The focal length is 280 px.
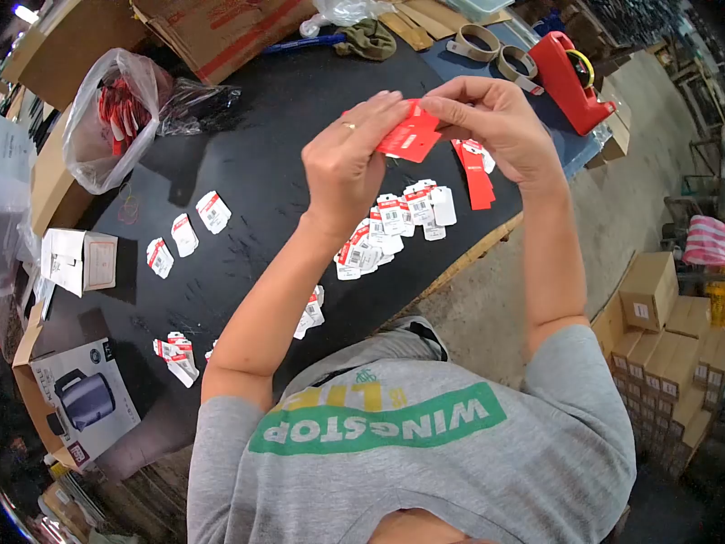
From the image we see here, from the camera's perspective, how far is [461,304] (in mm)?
1200

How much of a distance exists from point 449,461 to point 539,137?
26.2cm

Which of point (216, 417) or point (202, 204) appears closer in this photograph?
point (216, 417)

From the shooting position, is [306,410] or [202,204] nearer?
[306,410]

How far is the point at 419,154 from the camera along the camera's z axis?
18.3cm

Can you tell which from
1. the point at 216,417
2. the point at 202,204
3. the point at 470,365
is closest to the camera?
the point at 216,417

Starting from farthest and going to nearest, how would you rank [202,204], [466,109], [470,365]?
1. [470,365]
2. [202,204]
3. [466,109]

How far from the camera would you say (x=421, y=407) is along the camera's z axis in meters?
0.23

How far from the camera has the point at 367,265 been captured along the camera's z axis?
0.39 metres

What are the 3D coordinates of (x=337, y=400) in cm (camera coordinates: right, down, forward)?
(-2.3, 12.4, 24.7)

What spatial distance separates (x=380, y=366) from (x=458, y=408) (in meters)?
0.11

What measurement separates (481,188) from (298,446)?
1.326 ft

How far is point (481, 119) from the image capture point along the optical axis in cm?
17.3

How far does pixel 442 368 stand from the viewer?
26.9cm

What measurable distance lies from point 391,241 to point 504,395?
25.3 cm

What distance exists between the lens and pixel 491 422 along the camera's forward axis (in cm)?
19.3

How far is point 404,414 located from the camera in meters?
0.23

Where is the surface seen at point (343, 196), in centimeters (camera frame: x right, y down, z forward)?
(-1.5, -5.8, 21.1)

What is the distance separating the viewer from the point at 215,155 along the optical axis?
0.38 metres

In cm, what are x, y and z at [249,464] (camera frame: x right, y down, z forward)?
(-8.9, 15.2, 16.8)

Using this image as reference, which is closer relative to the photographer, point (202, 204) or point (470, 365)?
point (202, 204)

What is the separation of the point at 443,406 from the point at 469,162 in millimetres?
342

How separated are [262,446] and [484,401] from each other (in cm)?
19.7
